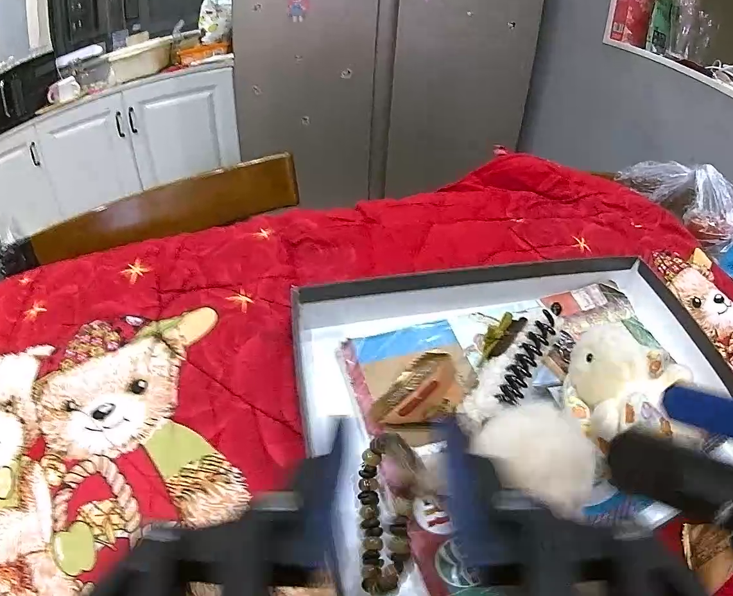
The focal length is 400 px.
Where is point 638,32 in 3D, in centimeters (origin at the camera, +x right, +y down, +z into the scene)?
(66.8, -69.9, 65.1)

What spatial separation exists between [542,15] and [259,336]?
4.312ft

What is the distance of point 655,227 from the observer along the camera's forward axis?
413mm

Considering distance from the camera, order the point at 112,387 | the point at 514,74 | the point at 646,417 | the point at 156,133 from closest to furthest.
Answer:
the point at 646,417
the point at 112,387
the point at 514,74
the point at 156,133

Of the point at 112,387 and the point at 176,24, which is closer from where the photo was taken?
the point at 112,387

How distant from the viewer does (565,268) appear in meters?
0.293

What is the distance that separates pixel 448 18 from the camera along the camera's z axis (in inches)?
34.69

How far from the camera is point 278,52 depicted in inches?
34.70

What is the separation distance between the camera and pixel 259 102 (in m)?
0.966

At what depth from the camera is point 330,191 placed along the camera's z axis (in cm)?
120.4

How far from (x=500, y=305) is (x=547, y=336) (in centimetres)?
5.9

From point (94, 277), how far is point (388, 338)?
29.2cm

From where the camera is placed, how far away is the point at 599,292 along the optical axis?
11.93 inches

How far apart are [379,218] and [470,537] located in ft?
1.144

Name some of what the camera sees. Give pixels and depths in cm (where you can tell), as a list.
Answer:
- shallow box (469, 279): 28.0 cm
- bead bracelet (375, 523)
- red quilt (343, 253): 34.4 cm

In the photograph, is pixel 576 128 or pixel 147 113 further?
pixel 147 113

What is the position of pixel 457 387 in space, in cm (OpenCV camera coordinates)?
(4.8, 4.7, 20.2)

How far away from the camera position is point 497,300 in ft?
0.952
